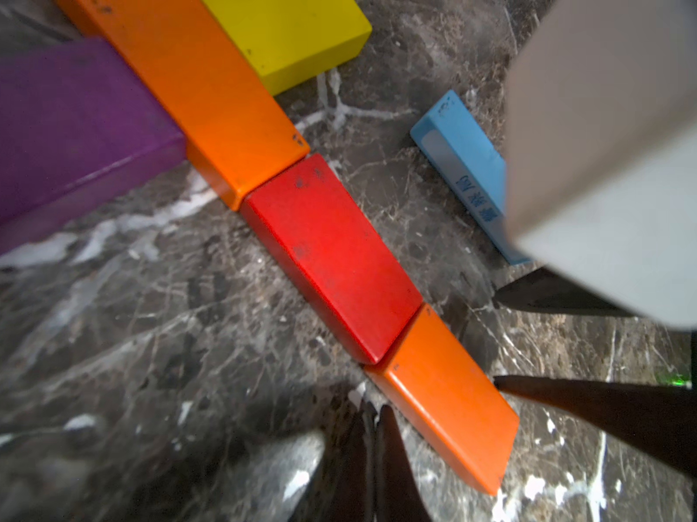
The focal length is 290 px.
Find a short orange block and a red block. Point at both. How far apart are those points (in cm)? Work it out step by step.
Short orange block: at (444, 397), depth ≈ 10.0 cm
Red block: at (330, 252), depth ≈ 9.1 cm
Difference in the image plane ≈ 6.0 cm
Depth difference = 10.0 - 9.1 = 0.9 cm
Distance = sqrt(difference in the image plane^2 + depth difference^2) = sqrt(6.0^2 + 0.9^2) = 6.1 cm
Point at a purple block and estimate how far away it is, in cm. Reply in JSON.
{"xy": [50, 135], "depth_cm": 6.3}
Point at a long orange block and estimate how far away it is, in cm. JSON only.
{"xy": [194, 86], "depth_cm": 8.1}
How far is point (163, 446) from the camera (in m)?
0.07
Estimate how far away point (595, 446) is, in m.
0.16
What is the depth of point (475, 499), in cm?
11.5
